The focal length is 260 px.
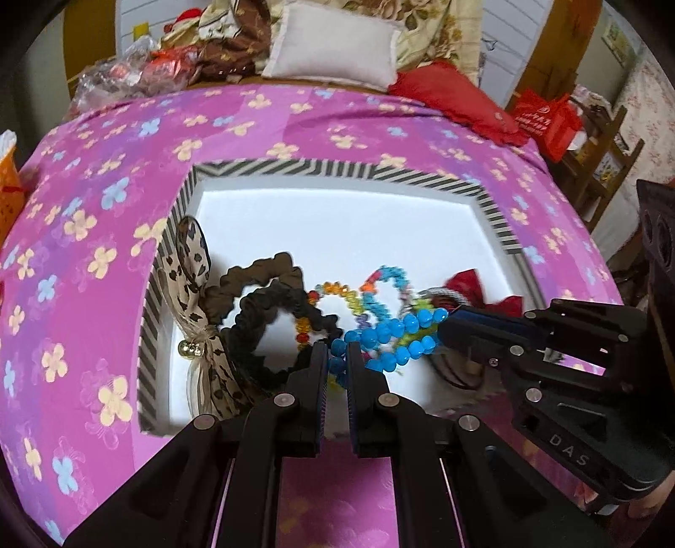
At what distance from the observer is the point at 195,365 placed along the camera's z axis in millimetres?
146

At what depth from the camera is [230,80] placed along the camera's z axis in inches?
20.31

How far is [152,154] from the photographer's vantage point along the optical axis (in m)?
0.26

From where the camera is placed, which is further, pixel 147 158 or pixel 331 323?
pixel 147 158

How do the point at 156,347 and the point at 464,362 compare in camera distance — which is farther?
the point at 464,362

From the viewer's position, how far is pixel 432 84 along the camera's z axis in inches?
20.64

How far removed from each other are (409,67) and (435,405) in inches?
38.29

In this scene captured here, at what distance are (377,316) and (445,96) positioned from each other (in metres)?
0.66

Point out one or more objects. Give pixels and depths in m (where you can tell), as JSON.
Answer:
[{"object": "blue bead bracelet", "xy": [392, 333]}, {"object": "white tray", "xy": [338, 227], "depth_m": 0.233}, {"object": "pink flowered cover", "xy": [106, 168]}]

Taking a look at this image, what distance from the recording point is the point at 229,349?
0.14 meters

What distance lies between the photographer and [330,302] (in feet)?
0.63

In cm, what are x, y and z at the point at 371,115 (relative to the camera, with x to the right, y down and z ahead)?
(6.0, -29.6, 38.6)

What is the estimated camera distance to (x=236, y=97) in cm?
37.8

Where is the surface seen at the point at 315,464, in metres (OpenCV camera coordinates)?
(-0.014, 0.114, 0.134)

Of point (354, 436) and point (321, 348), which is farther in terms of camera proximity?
point (321, 348)

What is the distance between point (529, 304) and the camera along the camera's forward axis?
8.40 inches

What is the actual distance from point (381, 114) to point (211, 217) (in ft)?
1.20

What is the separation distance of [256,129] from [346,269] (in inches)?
9.42
